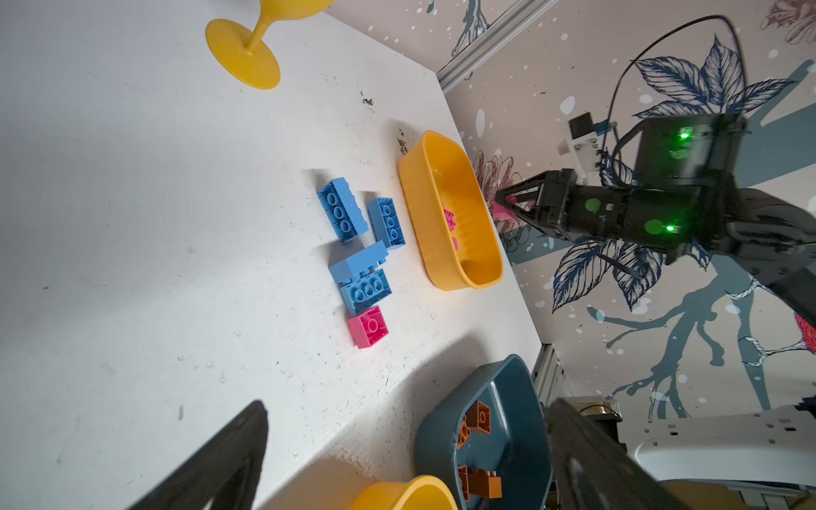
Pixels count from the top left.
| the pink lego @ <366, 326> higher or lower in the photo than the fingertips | higher |
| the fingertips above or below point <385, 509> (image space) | above |
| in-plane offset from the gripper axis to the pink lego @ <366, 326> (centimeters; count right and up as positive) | [-3.7, -10.7] |
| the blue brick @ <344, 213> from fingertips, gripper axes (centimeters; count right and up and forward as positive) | [-6.6, -2.3, 24.2] |
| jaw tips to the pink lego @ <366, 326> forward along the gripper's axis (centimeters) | 16.4 |
